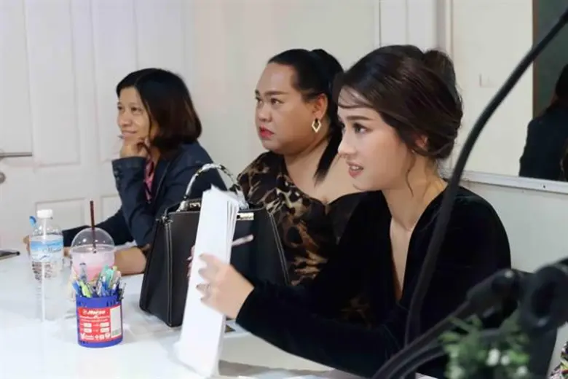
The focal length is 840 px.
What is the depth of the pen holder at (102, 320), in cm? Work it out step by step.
Edge pixels: (99, 297), (99, 347)
Physical size ≈ 9.3 cm
Size in the image = 347 - 297 = 50 px
Distance = focal length * physical size / size in the image = 840 * 9.3 / 50 = 156.2 cm
